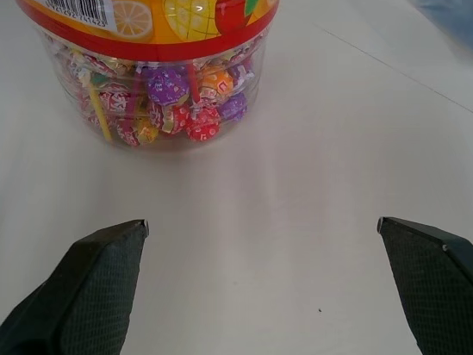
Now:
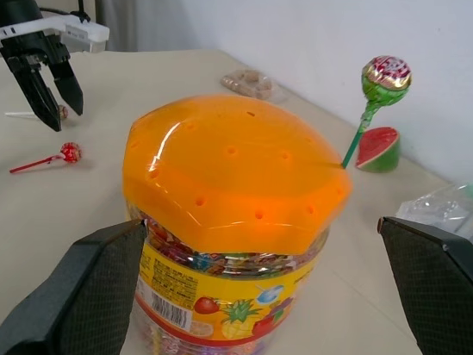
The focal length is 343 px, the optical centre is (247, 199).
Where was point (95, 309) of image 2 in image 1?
on the gripper
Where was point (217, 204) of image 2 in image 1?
out of view
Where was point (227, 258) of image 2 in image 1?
out of view
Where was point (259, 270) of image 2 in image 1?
out of view
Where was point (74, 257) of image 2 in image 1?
on the gripper
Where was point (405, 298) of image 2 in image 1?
on the gripper
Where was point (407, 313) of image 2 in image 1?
on the gripper
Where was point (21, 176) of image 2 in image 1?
out of view
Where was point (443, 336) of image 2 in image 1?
on the gripper
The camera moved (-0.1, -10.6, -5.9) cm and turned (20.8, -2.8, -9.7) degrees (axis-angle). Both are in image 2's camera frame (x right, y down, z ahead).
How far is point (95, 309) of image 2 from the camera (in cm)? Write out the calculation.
In image 1: it moves with the camera, so can't triangulate
Estimated depth ~ 6.7 cm
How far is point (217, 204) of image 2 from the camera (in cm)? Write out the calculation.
In image 1: out of view, so can't triangulate
Estimated depth ~ 15.9 cm
